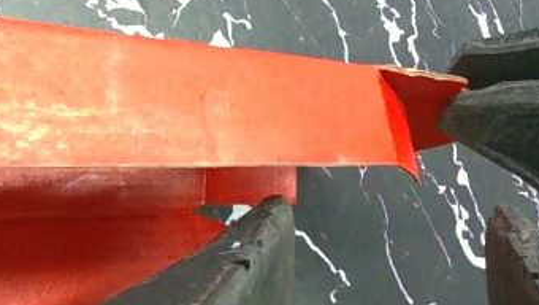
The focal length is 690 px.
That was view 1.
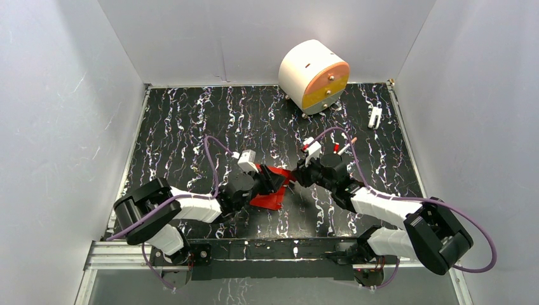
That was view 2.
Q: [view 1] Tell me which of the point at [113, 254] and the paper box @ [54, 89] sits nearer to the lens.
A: the paper box @ [54, 89]
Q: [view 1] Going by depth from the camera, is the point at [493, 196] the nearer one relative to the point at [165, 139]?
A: no
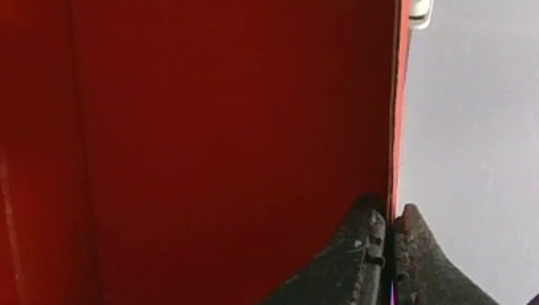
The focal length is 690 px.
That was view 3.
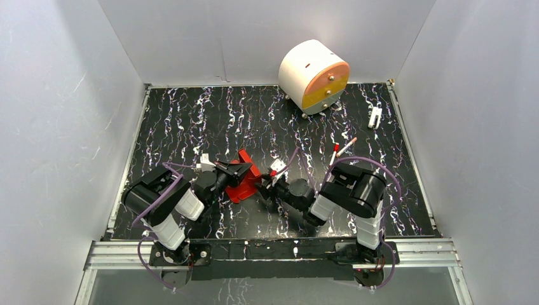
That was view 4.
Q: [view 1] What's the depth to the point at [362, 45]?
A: approximately 0.268 m
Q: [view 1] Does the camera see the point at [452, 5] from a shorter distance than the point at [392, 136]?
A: no
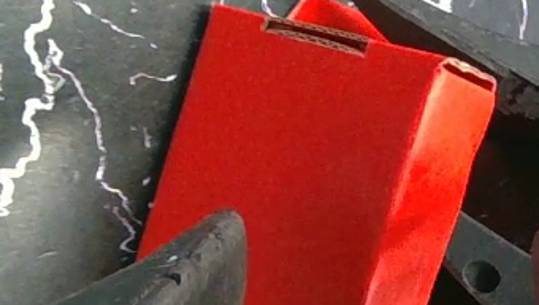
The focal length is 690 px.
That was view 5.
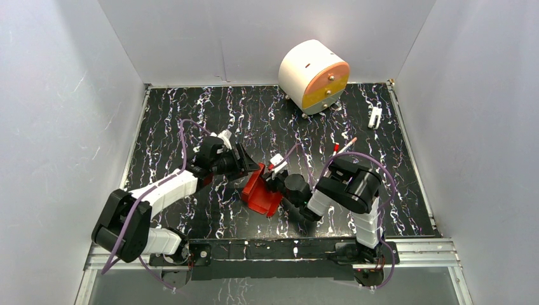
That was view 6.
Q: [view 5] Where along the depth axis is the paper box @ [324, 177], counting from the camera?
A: approximately 0.161 m
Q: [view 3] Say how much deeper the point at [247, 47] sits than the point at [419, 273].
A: approximately 0.048 m
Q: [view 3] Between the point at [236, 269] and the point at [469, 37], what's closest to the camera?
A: the point at [236, 269]
